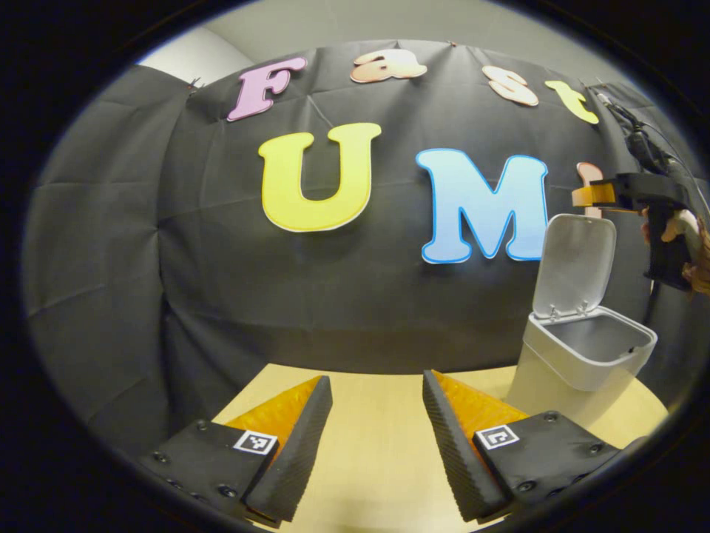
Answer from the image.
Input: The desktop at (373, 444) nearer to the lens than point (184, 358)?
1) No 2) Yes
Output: 2
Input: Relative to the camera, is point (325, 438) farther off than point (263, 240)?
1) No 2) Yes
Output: 1
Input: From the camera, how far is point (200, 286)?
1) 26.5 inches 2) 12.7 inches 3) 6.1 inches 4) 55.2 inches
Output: 1
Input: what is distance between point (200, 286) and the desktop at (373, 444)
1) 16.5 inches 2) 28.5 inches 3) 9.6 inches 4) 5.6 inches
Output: 2
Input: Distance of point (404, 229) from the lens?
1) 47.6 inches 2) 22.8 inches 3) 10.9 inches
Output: 2
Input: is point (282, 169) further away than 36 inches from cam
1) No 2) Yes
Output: 1
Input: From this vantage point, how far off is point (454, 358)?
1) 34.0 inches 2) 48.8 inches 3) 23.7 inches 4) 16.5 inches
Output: 3
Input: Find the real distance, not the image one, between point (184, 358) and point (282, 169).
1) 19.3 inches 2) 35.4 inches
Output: 2
